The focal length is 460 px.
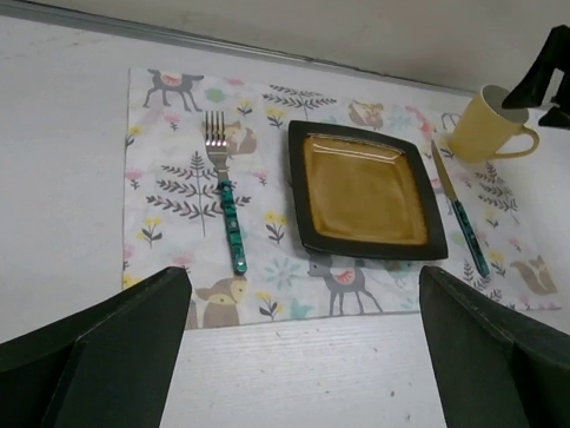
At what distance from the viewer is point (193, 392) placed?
409 mm

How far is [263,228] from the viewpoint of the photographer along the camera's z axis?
525 millimetres

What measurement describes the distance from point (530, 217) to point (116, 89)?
612 mm

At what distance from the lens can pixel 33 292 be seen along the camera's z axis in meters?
0.42

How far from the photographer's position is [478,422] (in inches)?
3.63

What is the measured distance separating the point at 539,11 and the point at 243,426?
0.77 m

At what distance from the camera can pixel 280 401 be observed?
1.392 ft

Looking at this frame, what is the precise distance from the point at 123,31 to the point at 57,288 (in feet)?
1.28

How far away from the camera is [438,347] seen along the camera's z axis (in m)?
0.12

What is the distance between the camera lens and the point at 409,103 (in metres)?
0.75

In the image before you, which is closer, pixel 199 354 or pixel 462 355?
pixel 462 355

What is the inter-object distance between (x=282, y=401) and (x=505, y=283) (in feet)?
1.13

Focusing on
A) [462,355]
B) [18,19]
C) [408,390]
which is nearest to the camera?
[462,355]

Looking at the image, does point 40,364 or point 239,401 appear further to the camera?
point 239,401

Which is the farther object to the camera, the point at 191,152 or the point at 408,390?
the point at 191,152

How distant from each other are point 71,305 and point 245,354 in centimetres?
16.2

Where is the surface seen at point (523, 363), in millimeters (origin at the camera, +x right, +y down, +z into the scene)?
(39, 24, 72)

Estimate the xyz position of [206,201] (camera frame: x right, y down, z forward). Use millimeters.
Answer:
(-87, -14, 525)

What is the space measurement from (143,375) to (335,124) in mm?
583

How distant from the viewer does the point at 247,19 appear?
27.31 inches

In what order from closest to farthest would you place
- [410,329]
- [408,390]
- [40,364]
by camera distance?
[40,364] → [408,390] → [410,329]

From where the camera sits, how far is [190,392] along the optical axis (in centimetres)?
40.8

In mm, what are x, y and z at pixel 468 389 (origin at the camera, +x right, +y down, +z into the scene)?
(41, 39, 99)
